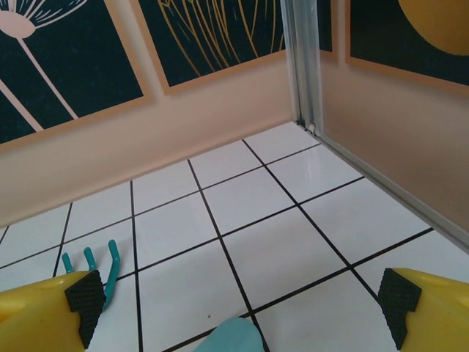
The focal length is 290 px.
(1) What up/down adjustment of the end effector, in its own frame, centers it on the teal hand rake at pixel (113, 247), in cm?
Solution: Down 14.9cm
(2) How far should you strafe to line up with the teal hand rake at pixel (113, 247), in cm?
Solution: Left 14.4cm
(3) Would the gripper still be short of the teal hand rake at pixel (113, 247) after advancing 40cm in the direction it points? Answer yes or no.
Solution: No
